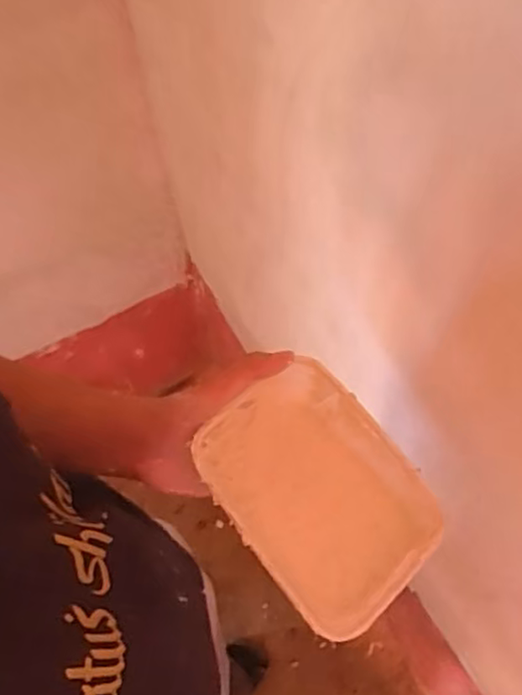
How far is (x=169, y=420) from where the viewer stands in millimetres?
472

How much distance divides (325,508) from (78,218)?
72.1 centimetres

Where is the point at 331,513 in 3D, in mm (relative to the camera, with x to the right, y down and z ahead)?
(54, 123, 470)

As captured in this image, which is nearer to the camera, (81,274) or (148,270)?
(81,274)

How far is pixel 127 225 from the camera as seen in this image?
3.755 feet

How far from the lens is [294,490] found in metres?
0.481

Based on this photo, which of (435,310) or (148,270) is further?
(148,270)

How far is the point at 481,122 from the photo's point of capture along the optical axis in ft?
1.167

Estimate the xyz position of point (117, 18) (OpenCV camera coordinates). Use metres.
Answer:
(-0.176, -0.415, 0.833)

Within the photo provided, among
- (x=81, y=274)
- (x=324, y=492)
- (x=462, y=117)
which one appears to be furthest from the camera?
(x=81, y=274)

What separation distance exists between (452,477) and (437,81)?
384 mm

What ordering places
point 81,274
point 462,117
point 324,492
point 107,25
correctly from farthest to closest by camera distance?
point 81,274 → point 107,25 → point 324,492 → point 462,117

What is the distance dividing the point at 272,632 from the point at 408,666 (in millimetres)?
370

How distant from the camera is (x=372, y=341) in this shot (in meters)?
0.654

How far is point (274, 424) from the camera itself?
504 mm

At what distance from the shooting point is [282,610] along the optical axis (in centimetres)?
154.2

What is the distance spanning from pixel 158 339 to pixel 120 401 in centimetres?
97.9

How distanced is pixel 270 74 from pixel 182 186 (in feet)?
1.442

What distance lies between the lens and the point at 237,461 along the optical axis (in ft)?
1.614

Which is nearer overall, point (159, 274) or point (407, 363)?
point (407, 363)

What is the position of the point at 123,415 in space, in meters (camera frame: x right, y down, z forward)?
(-0.098, 0.051, 0.479)

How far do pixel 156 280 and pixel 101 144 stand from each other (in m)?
0.429

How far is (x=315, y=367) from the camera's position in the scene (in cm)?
48.1
